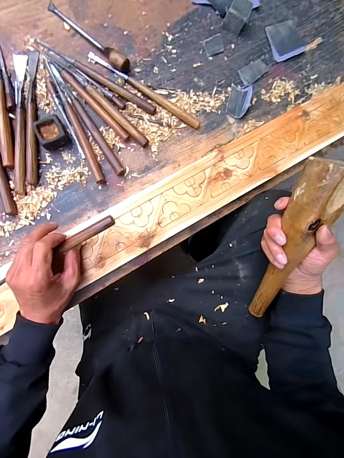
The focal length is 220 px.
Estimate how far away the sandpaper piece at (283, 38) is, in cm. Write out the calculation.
Edge pixels: (280, 22), (291, 57)
Real size ~ 8.0 cm
Apparent size = sqrt((291 - 280)**2 + (57 - 22)**2) = 37 px
Depth = focal length * real size / apparent size = 220 * 8.0 / 37 = 47.6 cm
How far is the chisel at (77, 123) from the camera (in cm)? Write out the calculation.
Edge pixels: (46, 67), (104, 183)
Real size ~ 24.3 cm
Apparent size = sqrt((104 - 46)**2 + (183 - 67)**2) = 130 px
Depth = focal length * real size / apparent size = 220 * 24.3 / 130 = 41.1 cm
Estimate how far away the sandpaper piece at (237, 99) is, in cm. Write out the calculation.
Edge pixels: (241, 87), (235, 119)
Real size ~ 6.5 cm
Apparent size = sqrt((241 - 235)**2 + (119 - 87)**2) = 33 px
Depth = focal length * real size / apparent size = 220 * 6.5 / 33 = 43.3 cm
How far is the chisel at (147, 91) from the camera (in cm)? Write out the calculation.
Edge pixels: (89, 53), (199, 126)
Real size ~ 25.7 cm
Apparent size = sqrt((199 - 89)**2 + (126 - 53)**2) = 132 px
Depth = focal length * real size / apparent size = 220 * 25.7 / 132 = 42.8 cm
